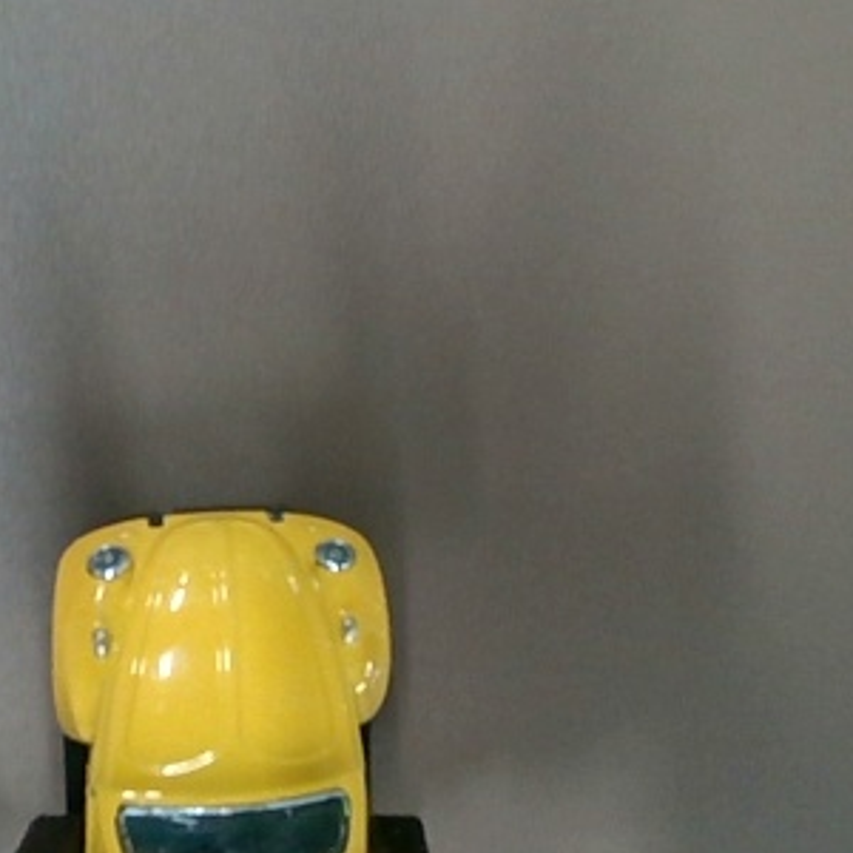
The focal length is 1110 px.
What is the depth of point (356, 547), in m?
0.155
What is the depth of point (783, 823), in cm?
18.9
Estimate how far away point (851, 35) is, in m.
0.175
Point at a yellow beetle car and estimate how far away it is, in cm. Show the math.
Position in the image: (217, 638)
Opposite edges: (86, 820), (368, 820)
Size in pixels = 368 − 86 = 282 px
Actual size ≈ 3.7 cm
Depth = focal length × actual size / size in pixels = 1110 × 3.7 / 282 = 14.6 cm
